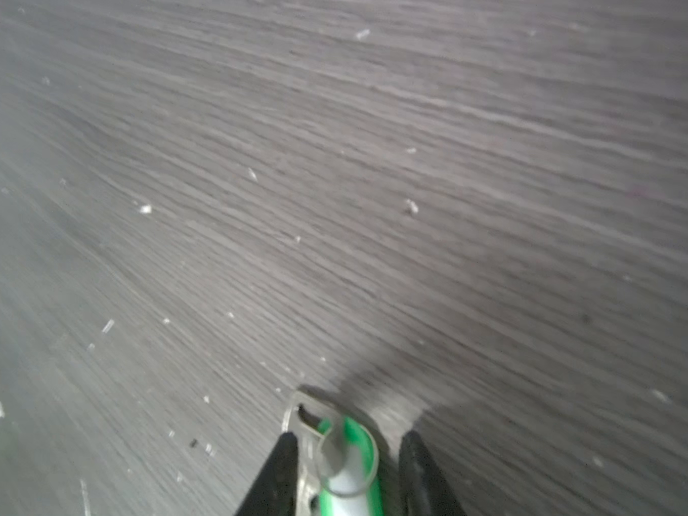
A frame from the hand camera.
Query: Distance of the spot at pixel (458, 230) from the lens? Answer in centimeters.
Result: ~9.2 cm
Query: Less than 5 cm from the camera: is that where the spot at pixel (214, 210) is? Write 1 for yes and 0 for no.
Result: 0
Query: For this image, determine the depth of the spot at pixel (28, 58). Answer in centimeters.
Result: ~20.5 cm
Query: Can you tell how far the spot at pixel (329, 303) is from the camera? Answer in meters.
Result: ~0.110 m
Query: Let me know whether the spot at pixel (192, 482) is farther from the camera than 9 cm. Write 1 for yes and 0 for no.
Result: 1
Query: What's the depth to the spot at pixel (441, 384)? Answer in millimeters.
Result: ~94 mm
